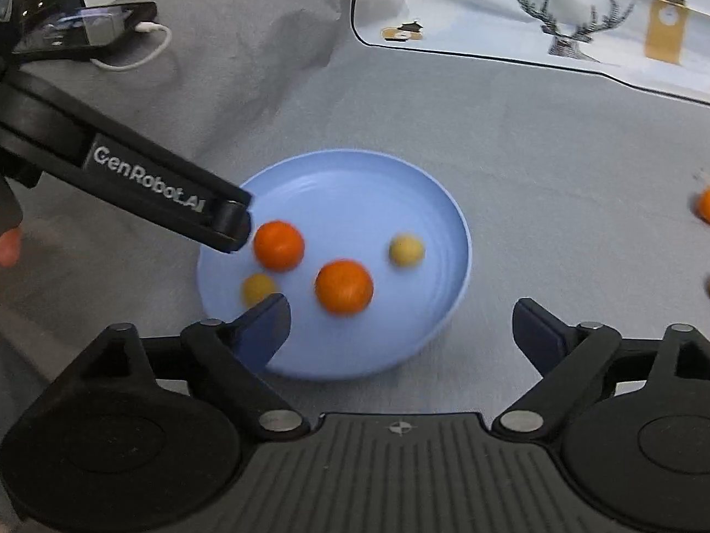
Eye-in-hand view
Comparing the orange fruit at pixel x=343, y=286 with the light blue plate, the object at greater depth is the light blue plate.
Side to side, the width of the orange fruit at pixel x=343, y=286 is about 3.9 centimeters.
Measured point to point, the light blue plate at pixel x=349, y=202 and the small yellow-green fruit at pixel x=407, y=249 are 7.1 centimeters apart.
Taking depth into account, the black phone at pixel x=84, y=33 and the orange fruit at pixel x=343, y=286 are 30.5 centimeters apart.
Measured from the camera, the small yellow-green fruit at pixel x=407, y=249 is 29.3 centimeters away.
